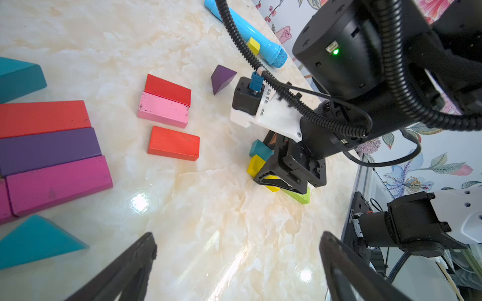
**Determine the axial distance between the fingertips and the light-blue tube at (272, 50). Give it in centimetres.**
The light-blue tube at (272, 50): 41.8 centimetres.

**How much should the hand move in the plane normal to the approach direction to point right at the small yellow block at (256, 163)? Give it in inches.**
Shift 1.2 inches right and 2.2 inches down.

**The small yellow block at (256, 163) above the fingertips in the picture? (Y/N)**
Y.

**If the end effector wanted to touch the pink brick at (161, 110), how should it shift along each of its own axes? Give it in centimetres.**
Shift 10.0 centimetres left, 2.8 centimetres up and 15.3 centimetres forward.

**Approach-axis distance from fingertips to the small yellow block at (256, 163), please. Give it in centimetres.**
Looks like 16.8 centimetres.

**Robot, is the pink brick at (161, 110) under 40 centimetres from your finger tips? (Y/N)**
Y

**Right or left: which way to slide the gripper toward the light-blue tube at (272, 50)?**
Right for the light-blue tube at (272, 50).

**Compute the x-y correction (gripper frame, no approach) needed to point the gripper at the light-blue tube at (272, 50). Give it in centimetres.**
Shift 8.4 centimetres right and 9.7 centimetres up.

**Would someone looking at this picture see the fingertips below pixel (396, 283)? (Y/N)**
N.

